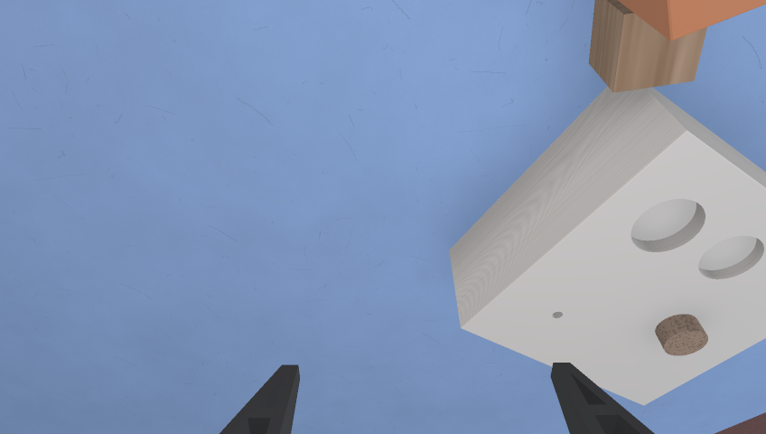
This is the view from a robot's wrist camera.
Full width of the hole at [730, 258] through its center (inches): 1
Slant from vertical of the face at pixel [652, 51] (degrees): 90
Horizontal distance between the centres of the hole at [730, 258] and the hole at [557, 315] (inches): 3
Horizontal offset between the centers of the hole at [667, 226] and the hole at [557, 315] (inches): 3
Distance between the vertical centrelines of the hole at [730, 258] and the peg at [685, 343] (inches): 2
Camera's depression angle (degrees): 51
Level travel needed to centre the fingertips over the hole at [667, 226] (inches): 5
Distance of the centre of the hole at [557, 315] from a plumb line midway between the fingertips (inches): 4
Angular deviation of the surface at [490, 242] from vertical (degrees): 0
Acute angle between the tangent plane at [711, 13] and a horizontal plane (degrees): 0
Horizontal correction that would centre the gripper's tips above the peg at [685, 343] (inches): 7
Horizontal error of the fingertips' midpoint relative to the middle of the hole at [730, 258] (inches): 6
